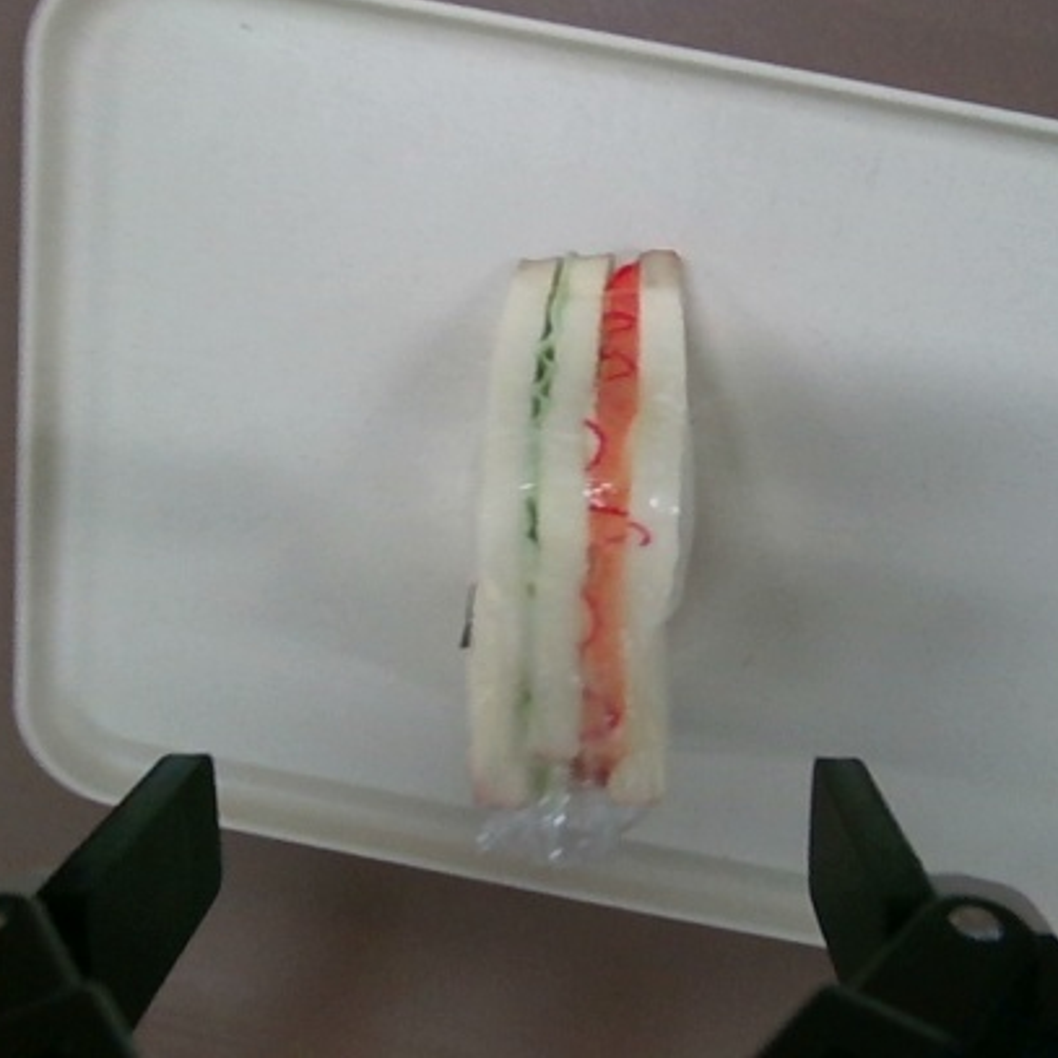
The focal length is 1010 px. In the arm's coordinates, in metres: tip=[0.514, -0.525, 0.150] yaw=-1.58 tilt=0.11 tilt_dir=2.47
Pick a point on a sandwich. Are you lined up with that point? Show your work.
Sandwich: at (586, 541)
Where the gripper would land: (557, 624)
Offset right in the picture ≈ 0.006 m
Offset up in the picture ≈ 0.017 m
Picture right, in the arm's axes = (cos(yaw), sin(yaw)) = (cos(-1.58), sin(-1.58)) = (-0.009, -1.000)
Picture up, in the arm's axes = (-sin(yaw), cos(yaw)) = (1.000, -0.009)
Move = offset right × picture right + offset up × picture up = 0.006 × (-0.009, -1.000) + 0.017 × (1.000, -0.009) = (0.017, -0.006) m
Goal = tip + move = (0.514, -0.525) + (0.017, -0.006) = (0.531, -0.531) m
Distance to move = √(0.017² + (-0.006)²) = 0.018 m
Lined up (within 0.02 m)? 0.018 < 0.02, so yes
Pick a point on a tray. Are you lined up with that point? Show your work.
Tray: at (1009, 438)
Where the gripper would land: (557, 624)
Offset right in the picture ≈ 0.123 m
Offset up in the picture ≈ 0.020 m
Picture right, in the arm's axes = (cos(yaw), sin(yaw)) = (cos(-1.58), sin(-1.58)) = (-0.009, -1.000)
Picture up, in the arm's axes = (-sin(yaw), cos(yaw)) = (1.000, -0.009)
Move = offset right × picture right + offset up × picture up = 0.123 × (-0.009, -1.000) + 0.020 × (1.000, -0.009) = (0.019, -0.123) m
Goal = tip + move = (0.514, -0.525) + (0.019, -0.123) = (0.533, -0.648) m
Distance to move = √(0.019² + (-0.123)²) = 0.124 m
Lined up (within 0.02 m)? 0.124 ≥ 0.02, so no
